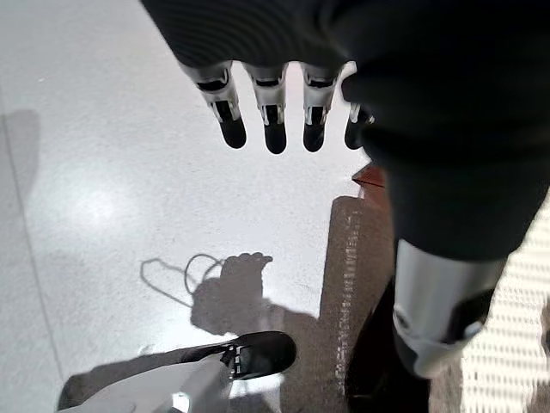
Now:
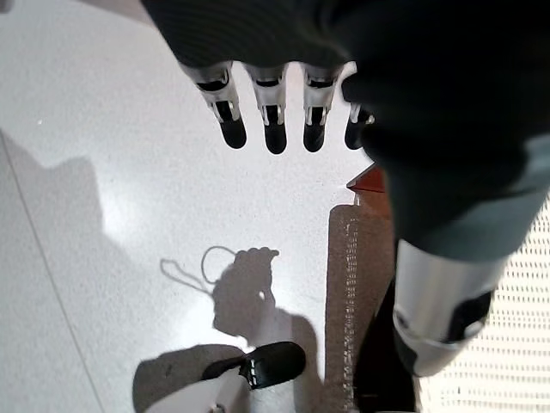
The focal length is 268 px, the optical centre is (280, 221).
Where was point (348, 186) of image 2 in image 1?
[353, 178]
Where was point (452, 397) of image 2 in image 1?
[468, 384]
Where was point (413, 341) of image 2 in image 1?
on the gripper
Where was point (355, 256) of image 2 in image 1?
[355, 249]
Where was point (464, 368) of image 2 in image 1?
[481, 351]
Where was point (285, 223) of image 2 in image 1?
[285, 208]
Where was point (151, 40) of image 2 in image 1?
hidden
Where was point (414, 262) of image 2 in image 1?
on the gripper
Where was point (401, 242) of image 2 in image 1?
on the gripper
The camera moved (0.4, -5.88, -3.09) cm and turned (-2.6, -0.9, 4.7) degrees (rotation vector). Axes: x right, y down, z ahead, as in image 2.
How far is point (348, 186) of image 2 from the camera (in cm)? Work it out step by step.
Match in image 1: (353, 178)
Lens distortion: small
Without the rotation = (353, 178) rotated by (2.6, 0.9, -4.7) degrees = (354, 159)
Shift in y = 159 - 186 = -27 px
Pixels from centre = 159 - 221 = -62 px
Depth = (focal length * move down - pixels from centre * move ahead) / shift = (268 * (-5.88) - (-62) * (-3.09)) / (-27) = (-1575.84 - 191.58) / (-27) = -1767.42 / (-27) = 65.5 cm
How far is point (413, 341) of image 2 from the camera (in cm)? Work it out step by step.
Match in image 1: it moves with the camera, so can't triangulate
Depth: about 9.2 cm
